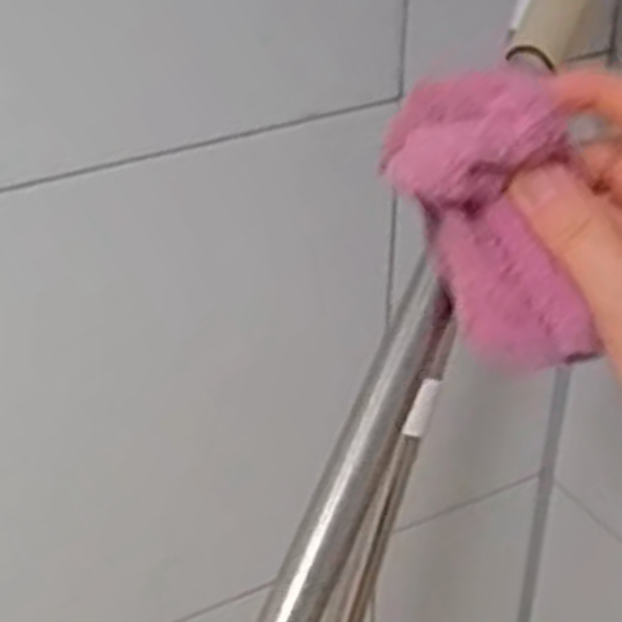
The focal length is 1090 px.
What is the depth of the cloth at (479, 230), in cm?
36.0
